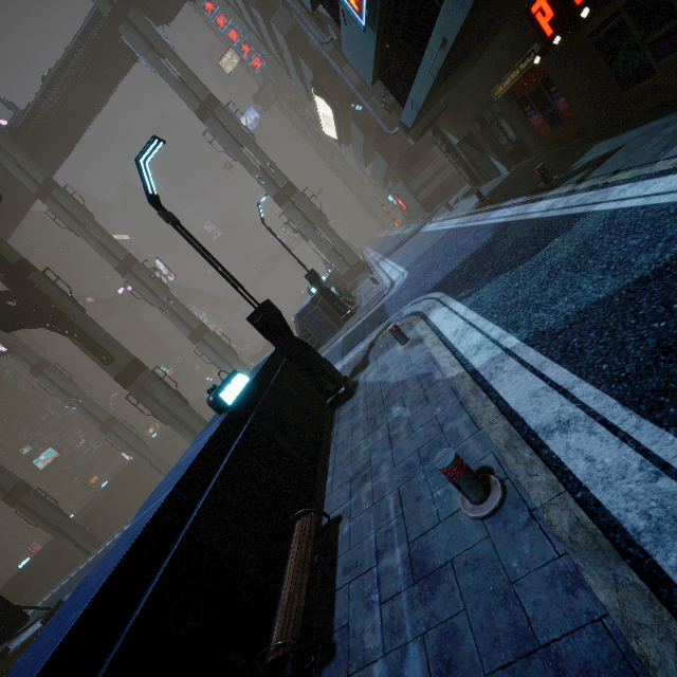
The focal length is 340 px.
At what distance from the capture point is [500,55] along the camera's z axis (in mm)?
10352

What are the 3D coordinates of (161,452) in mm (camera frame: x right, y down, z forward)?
(-28642, 18382, 54719)

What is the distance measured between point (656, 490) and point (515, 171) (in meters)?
15.2

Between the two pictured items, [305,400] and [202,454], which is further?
[305,400]

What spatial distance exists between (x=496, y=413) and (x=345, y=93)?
2993cm

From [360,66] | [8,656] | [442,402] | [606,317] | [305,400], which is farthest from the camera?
[8,656]

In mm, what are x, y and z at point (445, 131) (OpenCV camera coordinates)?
(5447, -10491, 17172)

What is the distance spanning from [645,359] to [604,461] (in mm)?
1157

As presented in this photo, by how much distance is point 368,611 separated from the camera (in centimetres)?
325

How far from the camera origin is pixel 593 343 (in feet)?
12.3

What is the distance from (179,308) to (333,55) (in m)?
25.0

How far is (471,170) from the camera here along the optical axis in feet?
60.7

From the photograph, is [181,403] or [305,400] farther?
[181,403]

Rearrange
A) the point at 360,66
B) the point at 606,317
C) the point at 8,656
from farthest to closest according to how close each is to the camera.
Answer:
the point at 8,656
the point at 360,66
the point at 606,317

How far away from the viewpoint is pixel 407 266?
16188 mm

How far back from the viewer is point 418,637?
107 inches

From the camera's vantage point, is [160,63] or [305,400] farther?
[160,63]

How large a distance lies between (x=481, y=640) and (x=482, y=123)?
17.0 m

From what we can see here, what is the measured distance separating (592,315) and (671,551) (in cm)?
281

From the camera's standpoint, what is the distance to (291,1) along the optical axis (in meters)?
15.8

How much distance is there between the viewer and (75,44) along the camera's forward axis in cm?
2808

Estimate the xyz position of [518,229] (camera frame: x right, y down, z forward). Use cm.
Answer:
(455, -276, 853)

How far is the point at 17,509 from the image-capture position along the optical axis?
27.2 metres
